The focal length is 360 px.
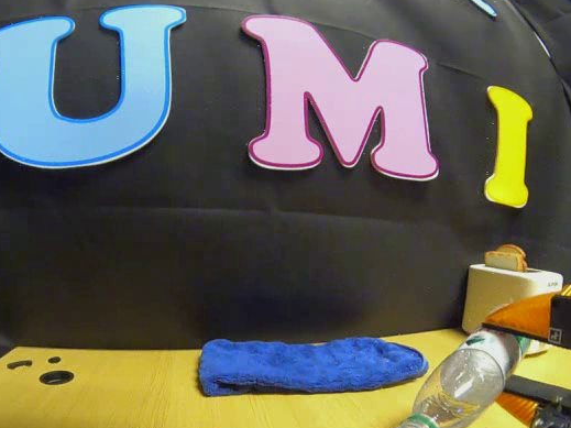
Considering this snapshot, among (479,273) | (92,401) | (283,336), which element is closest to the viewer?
(92,401)

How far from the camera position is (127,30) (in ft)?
1.455

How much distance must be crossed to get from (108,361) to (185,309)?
0.556 feet

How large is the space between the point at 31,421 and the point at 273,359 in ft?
1.219

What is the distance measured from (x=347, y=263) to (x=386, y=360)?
0.191 m

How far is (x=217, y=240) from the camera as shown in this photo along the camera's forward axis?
0.532m

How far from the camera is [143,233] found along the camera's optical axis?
0.498m

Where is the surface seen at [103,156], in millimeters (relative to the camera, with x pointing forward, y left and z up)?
(446, 242, 100)

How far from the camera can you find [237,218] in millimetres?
535

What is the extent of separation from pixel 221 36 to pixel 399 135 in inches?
13.32

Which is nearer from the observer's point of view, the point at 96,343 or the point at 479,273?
the point at 96,343

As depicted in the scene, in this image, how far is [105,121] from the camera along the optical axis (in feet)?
1.454

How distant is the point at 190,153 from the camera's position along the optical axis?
503 mm

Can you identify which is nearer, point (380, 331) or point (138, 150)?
point (138, 150)

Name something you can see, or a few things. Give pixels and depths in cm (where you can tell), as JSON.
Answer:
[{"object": "blue towel", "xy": [307, 364], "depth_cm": 51.0}, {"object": "desk", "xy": [81, 420], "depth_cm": 29.3}, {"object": "bottle", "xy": [456, 393]}, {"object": "white toaster", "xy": [504, 288]}]

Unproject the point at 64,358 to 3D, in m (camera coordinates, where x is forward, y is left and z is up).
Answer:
(0.480, 0.374, -0.277)

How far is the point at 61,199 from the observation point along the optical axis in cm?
44.9

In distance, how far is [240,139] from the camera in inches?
20.55
